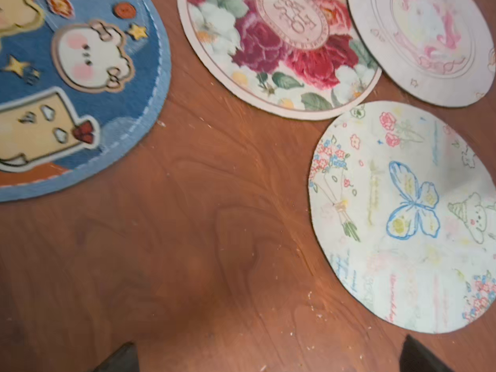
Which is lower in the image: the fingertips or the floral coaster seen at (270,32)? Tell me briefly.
The fingertips are lower in the image.
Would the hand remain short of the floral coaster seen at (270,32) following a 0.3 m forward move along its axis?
No
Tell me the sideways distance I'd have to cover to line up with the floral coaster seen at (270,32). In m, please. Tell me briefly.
It comes to 0.001 m to the left.
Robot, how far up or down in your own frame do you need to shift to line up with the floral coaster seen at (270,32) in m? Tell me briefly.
I'd say 0.101 m up.
